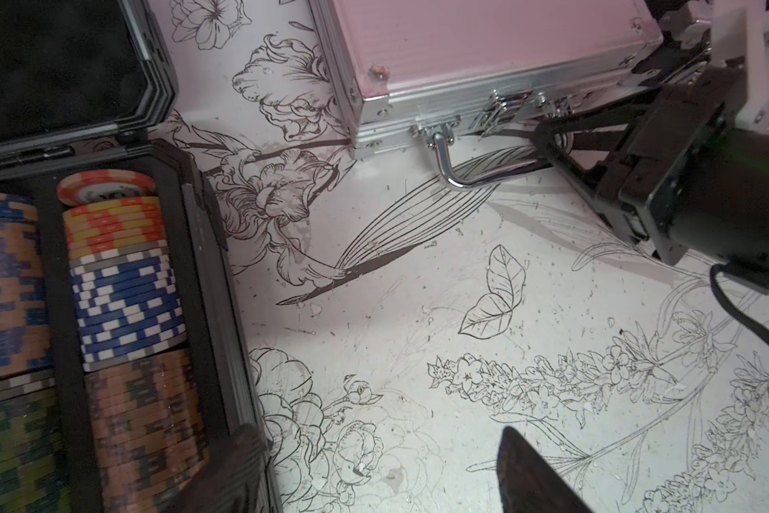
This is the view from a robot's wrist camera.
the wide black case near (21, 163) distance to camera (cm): 16.2
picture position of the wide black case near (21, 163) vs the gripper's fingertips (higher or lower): higher
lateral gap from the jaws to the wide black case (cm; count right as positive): -17.0
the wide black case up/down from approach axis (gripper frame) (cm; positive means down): -5.0
